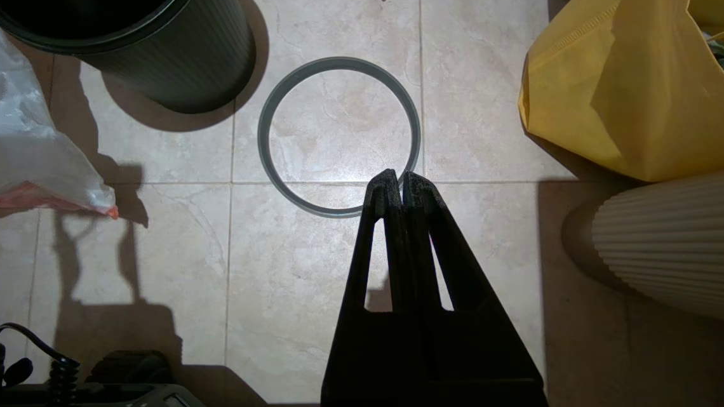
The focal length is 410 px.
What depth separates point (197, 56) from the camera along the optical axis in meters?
0.503

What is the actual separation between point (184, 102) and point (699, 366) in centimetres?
86.9

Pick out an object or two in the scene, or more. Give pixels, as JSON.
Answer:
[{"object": "grey ring", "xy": [340, 136]}]

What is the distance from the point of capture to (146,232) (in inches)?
25.48

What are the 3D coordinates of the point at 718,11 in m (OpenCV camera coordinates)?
(0.401, -0.216, 0.447)

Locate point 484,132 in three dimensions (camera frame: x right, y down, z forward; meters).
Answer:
(0.195, -0.114, 0.648)

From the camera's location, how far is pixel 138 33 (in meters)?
0.406

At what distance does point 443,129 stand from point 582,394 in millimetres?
453

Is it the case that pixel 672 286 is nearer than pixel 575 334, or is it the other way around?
pixel 672 286

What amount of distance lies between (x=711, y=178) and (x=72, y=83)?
2.893 ft

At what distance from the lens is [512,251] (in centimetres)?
63.0

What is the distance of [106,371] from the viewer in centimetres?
49.8

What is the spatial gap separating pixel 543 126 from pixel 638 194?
0.167 m

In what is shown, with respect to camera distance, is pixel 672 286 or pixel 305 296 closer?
pixel 672 286

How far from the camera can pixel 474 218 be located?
0.636m

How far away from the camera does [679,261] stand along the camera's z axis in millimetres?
402

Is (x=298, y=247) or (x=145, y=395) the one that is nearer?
(x=145, y=395)

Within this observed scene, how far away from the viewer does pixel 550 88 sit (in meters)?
0.568
